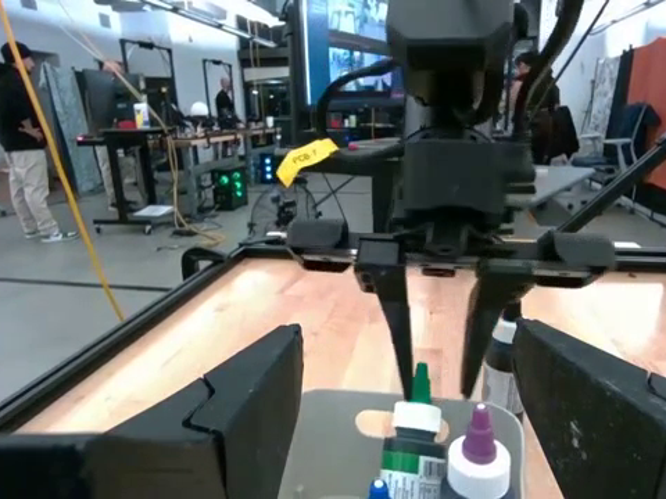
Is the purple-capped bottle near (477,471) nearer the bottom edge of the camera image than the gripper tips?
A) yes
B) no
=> A)
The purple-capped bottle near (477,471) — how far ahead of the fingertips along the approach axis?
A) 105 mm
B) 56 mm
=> B)
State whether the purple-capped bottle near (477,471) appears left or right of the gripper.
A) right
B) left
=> A)
